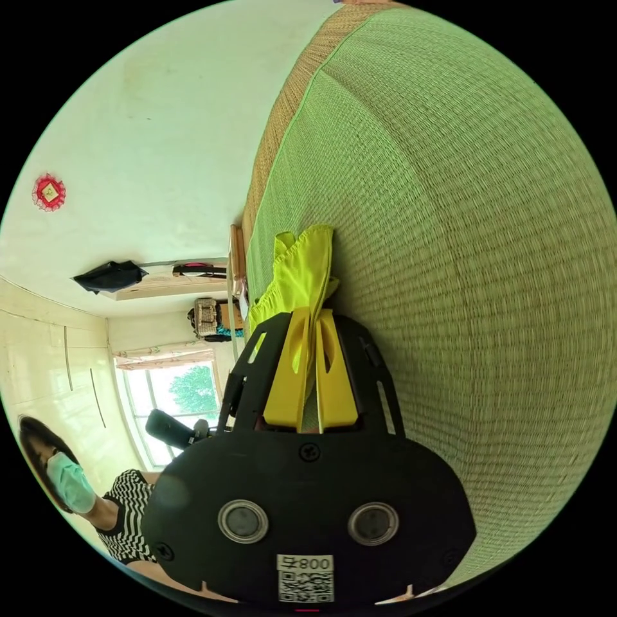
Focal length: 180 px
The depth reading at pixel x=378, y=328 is 0.132 m.
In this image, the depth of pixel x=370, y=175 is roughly 0.117 m.
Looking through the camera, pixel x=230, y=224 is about 0.920 m away.
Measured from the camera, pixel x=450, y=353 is 0.080 m away.
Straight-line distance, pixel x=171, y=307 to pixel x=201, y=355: 0.963 m.
